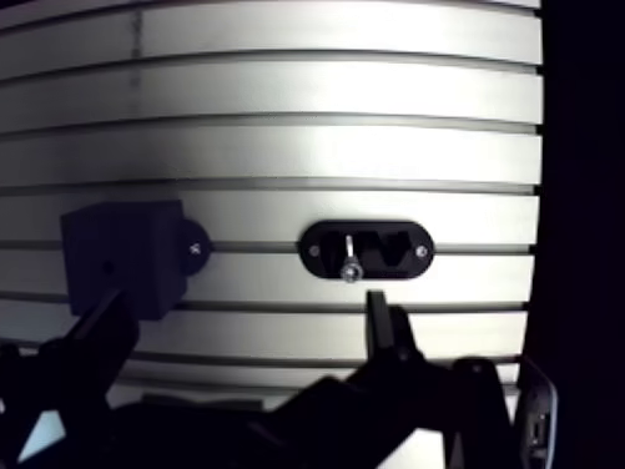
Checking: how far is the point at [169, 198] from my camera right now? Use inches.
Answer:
roughly 14.6 inches
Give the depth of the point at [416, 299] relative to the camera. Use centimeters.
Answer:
roughly 37.8 centimeters
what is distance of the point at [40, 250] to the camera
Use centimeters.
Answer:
roughly 38.4 centimeters
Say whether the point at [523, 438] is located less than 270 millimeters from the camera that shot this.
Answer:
no
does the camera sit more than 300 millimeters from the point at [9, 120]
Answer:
yes
